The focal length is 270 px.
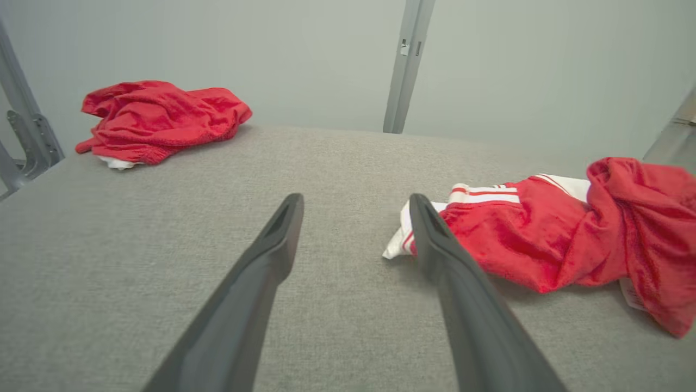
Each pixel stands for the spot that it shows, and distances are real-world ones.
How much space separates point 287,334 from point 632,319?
0.289 meters

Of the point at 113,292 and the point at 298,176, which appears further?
the point at 298,176

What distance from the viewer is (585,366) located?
185 millimetres

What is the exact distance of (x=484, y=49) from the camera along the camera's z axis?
711mm

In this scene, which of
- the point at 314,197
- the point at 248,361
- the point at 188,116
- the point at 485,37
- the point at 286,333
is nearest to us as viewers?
the point at 248,361

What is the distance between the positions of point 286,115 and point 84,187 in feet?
1.755

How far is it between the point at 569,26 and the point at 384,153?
72.6cm

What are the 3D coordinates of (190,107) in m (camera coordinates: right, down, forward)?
(-0.221, -0.113, 0.371)

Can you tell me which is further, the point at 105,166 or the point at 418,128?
the point at 418,128

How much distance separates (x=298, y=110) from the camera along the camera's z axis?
752mm

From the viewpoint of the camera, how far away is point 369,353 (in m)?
0.177

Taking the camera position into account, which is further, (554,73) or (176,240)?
(554,73)

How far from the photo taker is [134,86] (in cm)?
35.5

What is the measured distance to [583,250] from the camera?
0.708 ft

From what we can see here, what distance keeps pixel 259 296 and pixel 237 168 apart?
283 mm

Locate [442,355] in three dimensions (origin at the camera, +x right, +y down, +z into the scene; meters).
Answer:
(0.065, 0.116, 0.181)

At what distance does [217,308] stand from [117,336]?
0.570 ft

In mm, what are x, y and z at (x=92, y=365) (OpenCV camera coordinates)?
(-155, 108, 151)

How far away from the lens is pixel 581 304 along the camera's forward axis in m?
0.221

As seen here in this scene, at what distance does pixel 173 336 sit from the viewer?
0.171 meters

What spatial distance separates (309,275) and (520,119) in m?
0.896

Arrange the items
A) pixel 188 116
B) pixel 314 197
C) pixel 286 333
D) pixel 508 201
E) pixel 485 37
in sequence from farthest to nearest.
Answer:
pixel 485 37
pixel 188 116
pixel 314 197
pixel 508 201
pixel 286 333

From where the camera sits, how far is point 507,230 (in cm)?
21.1
